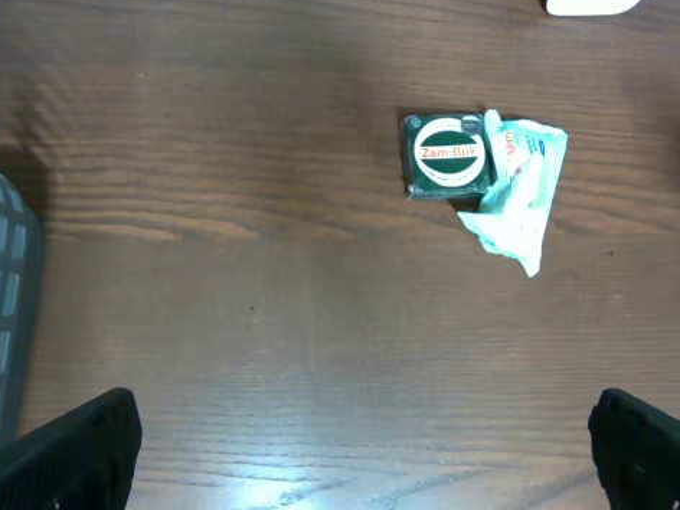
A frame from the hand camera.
Query: Moving the dark green Zam-Buk tin seen at 448,164 which way, right or left, would make it more off-centre in the picture?
1. left 2. right
Result: 2
Query: Would shoving the pale green wipes packet seen at 509,222 rightward bring it closer to the middle of the picture?
1. yes 2. no
Result: 2
